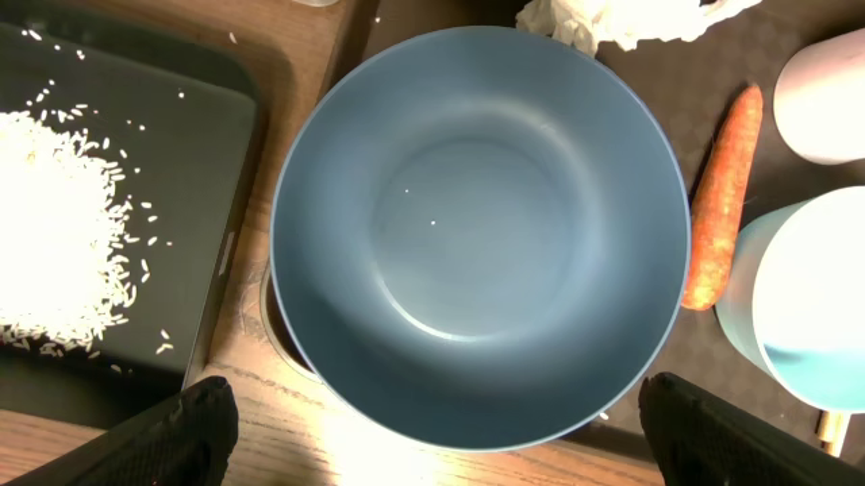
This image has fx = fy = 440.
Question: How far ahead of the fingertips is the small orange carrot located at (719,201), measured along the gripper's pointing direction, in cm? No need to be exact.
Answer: ~16 centimetres

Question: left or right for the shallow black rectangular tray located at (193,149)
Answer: left

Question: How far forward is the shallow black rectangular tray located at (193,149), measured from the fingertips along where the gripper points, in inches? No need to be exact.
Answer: ~7 inches

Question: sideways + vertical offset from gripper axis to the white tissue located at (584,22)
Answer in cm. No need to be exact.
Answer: right by 8 centimetres and up by 8 centimetres

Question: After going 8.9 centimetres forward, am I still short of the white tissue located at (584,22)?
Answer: yes

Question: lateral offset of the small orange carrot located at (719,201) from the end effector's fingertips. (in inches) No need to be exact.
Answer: right by 6 inches

